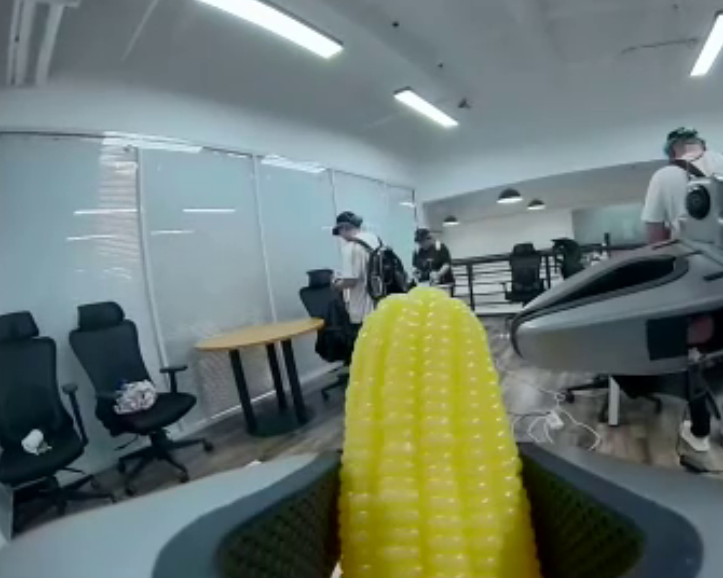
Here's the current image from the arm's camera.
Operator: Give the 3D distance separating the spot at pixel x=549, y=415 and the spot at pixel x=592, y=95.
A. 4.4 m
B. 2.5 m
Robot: A
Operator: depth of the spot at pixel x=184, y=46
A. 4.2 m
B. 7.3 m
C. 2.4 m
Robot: C
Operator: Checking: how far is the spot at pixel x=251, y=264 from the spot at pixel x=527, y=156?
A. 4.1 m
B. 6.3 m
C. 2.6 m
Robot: A
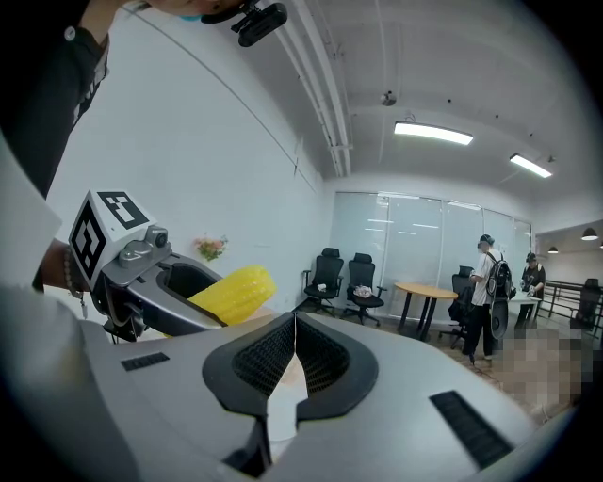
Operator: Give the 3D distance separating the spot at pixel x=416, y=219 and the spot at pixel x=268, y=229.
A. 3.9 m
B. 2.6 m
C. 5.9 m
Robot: B
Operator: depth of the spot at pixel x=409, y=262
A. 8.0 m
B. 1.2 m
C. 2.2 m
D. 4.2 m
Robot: C
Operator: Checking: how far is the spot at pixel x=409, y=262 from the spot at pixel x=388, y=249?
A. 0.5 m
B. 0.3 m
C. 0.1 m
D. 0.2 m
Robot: A
